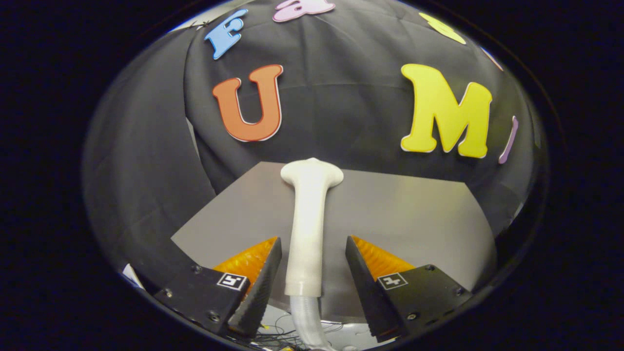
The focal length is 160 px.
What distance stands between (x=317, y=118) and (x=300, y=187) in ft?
0.957

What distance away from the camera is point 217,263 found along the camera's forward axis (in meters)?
0.122

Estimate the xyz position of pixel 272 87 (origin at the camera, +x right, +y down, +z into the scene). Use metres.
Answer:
(-0.135, -0.317, 0.389)

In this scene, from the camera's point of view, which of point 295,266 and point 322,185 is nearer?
point 295,266

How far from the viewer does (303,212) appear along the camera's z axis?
18.3 cm

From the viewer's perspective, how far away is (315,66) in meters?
0.331

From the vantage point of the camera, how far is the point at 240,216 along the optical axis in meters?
0.207

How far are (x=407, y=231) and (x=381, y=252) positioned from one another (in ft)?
0.285

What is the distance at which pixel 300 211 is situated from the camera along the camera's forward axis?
0.187m

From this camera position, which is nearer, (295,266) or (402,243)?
(295,266)

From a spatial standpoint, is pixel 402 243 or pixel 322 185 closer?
pixel 402 243

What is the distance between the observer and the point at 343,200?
23.9cm

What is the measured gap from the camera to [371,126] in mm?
397

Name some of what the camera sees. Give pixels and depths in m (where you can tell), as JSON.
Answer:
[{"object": "grey table", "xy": [414, 214], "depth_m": 0.194}, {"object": "white garment steamer", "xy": [308, 214], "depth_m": 0.180}, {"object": "ribbed pale hose", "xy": [306, 317]}, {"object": "black cloth wall", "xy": [341, 112], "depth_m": 0.398}]

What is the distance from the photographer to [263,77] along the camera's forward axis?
373 mm

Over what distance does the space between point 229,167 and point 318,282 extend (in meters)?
0.620

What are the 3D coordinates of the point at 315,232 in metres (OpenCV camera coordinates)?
(-0.001, 0.068, 0.159)

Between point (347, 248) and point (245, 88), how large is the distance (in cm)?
56.4
